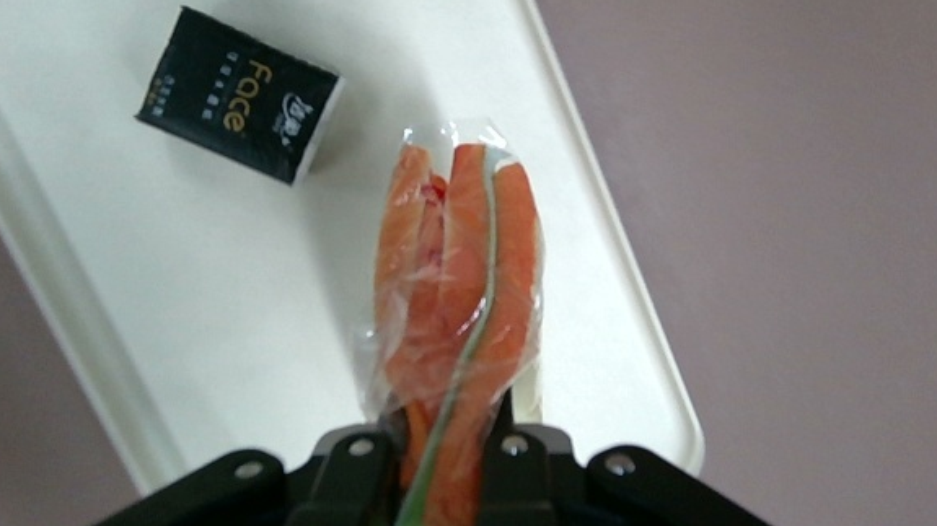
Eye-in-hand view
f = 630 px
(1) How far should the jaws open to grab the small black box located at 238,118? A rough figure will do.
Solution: Approximately 50 millimeters
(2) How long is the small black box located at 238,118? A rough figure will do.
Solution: Approximately 73 millimeters
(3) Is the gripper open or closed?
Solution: It is closed around an orange item in clear plastic.
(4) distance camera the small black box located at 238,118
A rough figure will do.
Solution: Approximately 268 millimeters
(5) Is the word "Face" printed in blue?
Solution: No, it's gold.
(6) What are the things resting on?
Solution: A white tray
